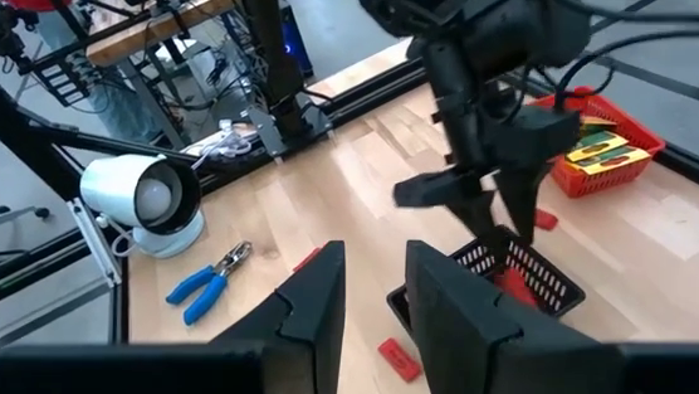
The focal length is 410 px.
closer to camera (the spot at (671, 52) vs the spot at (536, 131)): The spot at (536, 131).
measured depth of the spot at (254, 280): 56 cm.
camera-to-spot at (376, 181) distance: 64 cm.
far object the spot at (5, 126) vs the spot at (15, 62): The spot at (15, 62).
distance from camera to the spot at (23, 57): 163 cm.
